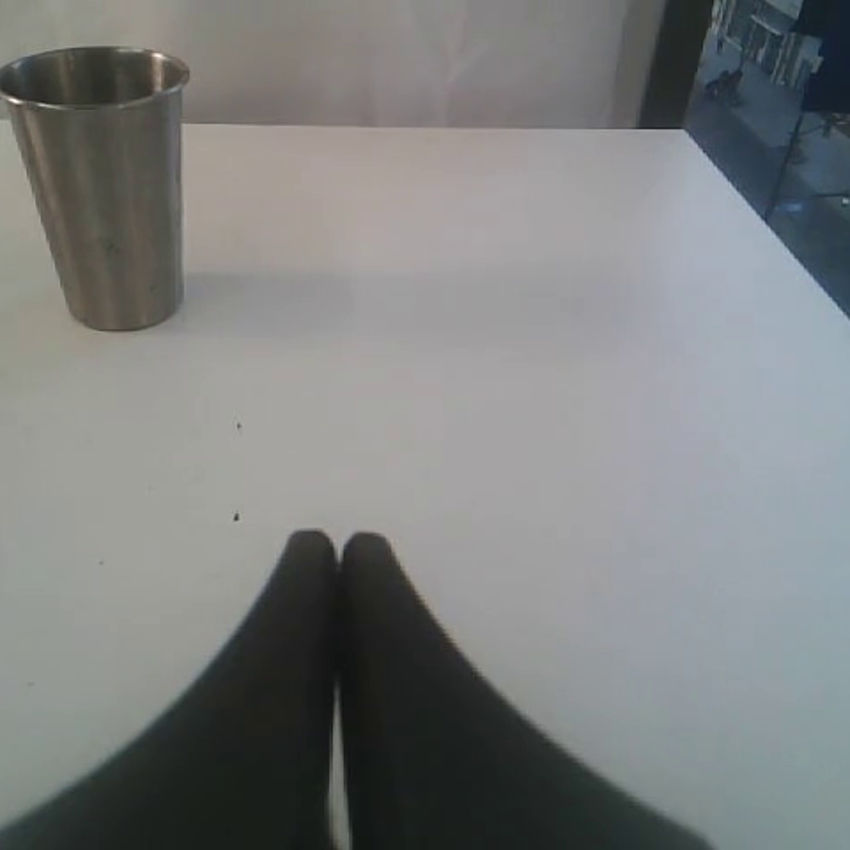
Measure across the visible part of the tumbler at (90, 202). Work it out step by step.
Physical span ≈ 14.0 cm
Edge pixels: (90, 46), (90, 326)
Apparent span = 326 - 46 = 280 px
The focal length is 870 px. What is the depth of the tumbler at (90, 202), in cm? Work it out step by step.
Distance from the camera = focal length × physical span / apparent span = 870 × 14.0 / 280 = 43.5 cm
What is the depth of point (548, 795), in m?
0.062
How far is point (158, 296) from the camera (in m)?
0.456
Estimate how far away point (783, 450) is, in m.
0.379
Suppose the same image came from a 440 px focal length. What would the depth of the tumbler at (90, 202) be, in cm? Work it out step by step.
Distance from the camera = focal length × physical span / apparent span = 440 × 14.0 / 280 = 22.0 cm
